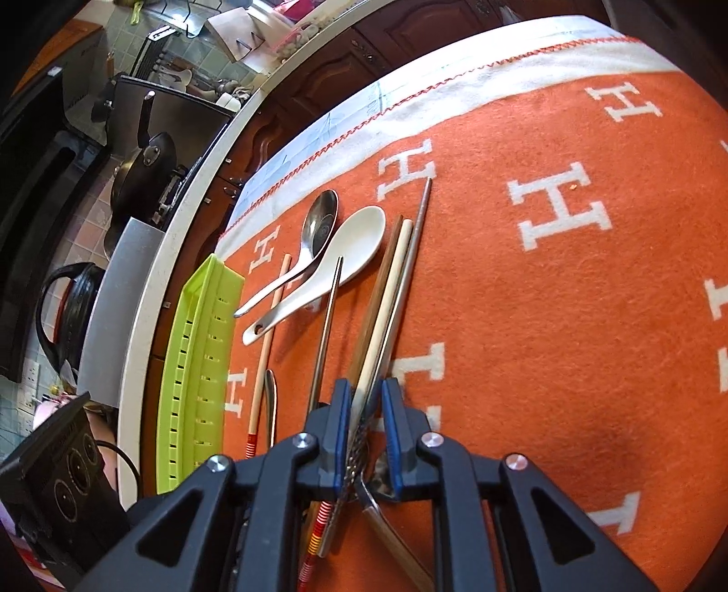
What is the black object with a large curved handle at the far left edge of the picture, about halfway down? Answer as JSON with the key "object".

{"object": "kettle"}

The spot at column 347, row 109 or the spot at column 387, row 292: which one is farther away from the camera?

the spot at column 347, row 109

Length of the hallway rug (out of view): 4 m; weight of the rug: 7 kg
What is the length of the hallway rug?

The hallway rug is 4 m long.

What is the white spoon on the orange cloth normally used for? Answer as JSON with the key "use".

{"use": "eating or serving food"}

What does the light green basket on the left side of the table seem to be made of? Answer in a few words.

Plastic

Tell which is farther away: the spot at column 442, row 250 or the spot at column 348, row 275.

the spot at column 348, row 275

